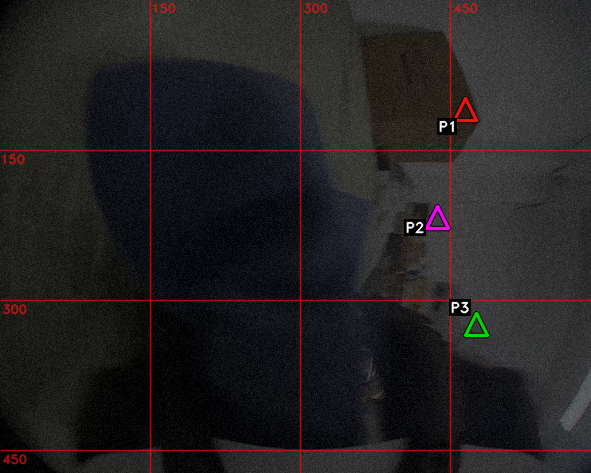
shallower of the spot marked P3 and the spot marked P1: The spot marked P1
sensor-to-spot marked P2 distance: 2549 mm
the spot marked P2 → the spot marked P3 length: 1860 mm
